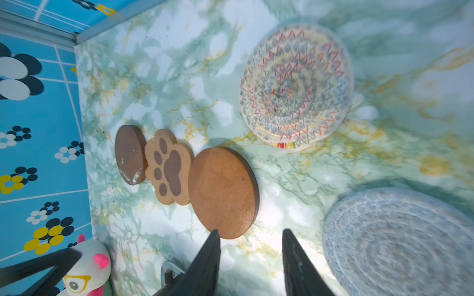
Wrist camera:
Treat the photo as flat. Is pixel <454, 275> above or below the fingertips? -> Below.
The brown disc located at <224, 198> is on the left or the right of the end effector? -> Left.
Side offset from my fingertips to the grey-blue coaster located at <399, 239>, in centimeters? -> Right by 11.3 centimeters.
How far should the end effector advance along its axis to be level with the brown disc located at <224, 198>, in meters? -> Approximately 0.089 meters.
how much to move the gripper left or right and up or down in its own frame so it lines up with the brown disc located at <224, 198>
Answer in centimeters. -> Left by 2.7 centimeters, down by 5.6 centimeters.
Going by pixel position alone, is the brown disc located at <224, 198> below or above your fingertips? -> Above.
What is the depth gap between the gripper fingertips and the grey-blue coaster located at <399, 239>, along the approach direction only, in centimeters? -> Approximately 1.9 centimeters.
